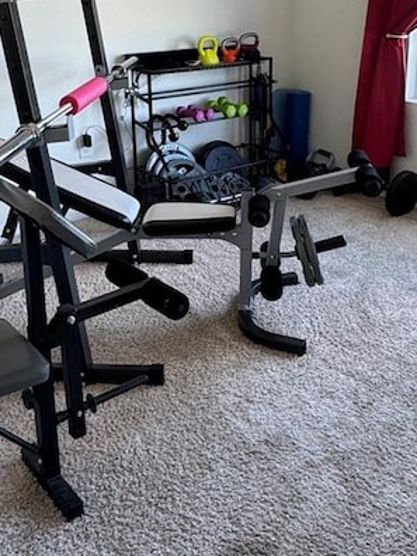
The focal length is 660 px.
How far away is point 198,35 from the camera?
154 inches

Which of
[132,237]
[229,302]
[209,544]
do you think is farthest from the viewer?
[229,302]

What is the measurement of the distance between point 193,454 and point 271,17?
3.12 metres

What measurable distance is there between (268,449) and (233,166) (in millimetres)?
2303

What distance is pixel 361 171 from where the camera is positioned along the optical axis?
8.51 ft

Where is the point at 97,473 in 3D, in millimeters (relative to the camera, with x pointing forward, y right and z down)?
(2054, -317, 549)

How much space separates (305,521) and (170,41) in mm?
2862

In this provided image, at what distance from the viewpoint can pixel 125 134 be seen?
386 cm

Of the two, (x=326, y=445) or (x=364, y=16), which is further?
(x=364, y=16)

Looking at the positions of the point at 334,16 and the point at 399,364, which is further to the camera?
the point at 334,16

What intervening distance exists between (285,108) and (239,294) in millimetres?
1967

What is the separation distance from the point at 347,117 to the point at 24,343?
3058mm

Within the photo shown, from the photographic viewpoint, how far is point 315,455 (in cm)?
210

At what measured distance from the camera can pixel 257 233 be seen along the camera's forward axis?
3570mm

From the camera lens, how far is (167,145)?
3.81 meters

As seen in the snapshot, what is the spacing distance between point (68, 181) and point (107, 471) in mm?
968

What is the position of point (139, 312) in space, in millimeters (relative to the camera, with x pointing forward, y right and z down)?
(2897, -289, 132)

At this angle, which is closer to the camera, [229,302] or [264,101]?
[229,302]

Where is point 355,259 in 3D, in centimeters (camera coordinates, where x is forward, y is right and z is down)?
(333, 74, -10)

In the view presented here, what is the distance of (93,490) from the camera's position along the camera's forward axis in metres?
1.99

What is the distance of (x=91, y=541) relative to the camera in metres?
1.84

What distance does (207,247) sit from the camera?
3525 millimetres

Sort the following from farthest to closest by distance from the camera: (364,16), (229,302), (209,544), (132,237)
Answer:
(364,16) > (229,302) > (132,237) > (209,544)
